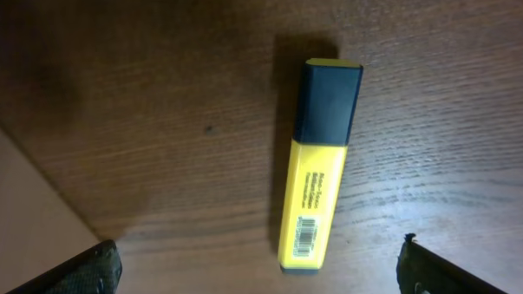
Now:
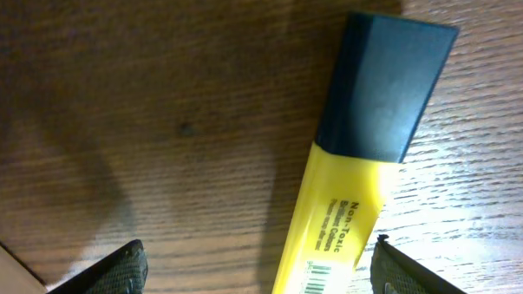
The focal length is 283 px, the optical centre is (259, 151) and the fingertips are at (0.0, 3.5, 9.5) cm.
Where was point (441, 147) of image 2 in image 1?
[376, 138]
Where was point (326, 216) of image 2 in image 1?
[305, 184]
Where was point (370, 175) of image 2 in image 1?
[328, 155]
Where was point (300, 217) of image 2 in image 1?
[289, 187]
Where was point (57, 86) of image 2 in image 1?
[128, 104]
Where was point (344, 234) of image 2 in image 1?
[319, 196]
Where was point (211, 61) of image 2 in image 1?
[226, 87]
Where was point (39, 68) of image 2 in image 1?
[118, 93]
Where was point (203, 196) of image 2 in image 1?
[221, 176]
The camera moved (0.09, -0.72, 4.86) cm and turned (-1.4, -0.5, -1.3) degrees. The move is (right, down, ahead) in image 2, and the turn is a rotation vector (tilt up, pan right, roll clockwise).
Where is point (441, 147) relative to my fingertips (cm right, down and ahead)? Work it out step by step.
In image 1: (376, 138)
Lens distortion: small
Corrected for the turn = (376, 138) rotated by (1.4, 0.5, 1.3) degrees = (379, 134)
Shift in x = 379 − 441 = -62 px
Pixels from centre = 379 − 259 = 120 px
Depth = (focal length × move right − pixels from centre × move ahead) ÷ shift = (283 × 0.09 − 120 × 4.86) ÷ (-62) = (25.47 − 583.2) ÷ (-62) = -557.73 ÷ (-62) = 9.0 cm
Right of the camera = (x − centre x) × depth ÷ focal length = (441 − 259) × 9.0 ÷ 283 = 5.8 cm
Down from the camera = (y − centre y) × depth ÷ focal length = (147 − 151) × 9.0 ÷ 283 = -0.1 cm
From the fingertips = (right, down, depth) − fingertips = (5.8, -0.1, 9.0) − (0.0, 3.5, 9.5) = (5.8, -3.6, -0.5) cm
Is that point where the fingertips would close? no
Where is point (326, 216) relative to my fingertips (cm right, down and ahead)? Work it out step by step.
In image 1: (305, 184)
Lens distortion: small
Corrected for the turn = (305, 184) rotated by (1.4, 0.5, 1.3) degrees = (307, 178)
Shift in y = 178 − 216 = -38 px
Pixels from centre = 178 − 151 = 27 px
Depth = (focal length × move down − pixels from centre × move ahead) ÷ shift = (283 × (-0.72) − 27 × 4.86) ÷ (-38) = (-203.76 − 131.22) ÷ (-38) = -334.98 ÷ (-38) = 8.8 cm
Right of the camera = (x − centre x) × depth ÷ focal length = (326 − 259) × 8.8 ÷ 283 = 2.1 cm
Down from the camera = (y − centre y) × depth ÷ focal length = (216 − 151) × 8.8 ÷ 283 = 2.0 cm
From the fingertips = (right, down, depth) − fingertips = (2.1, 2.0, 8.8) − (0.0, 3.5, 9.5) = (2.1, -1.5, -0.7) cm
Is that point where the fingertips would close? maybe
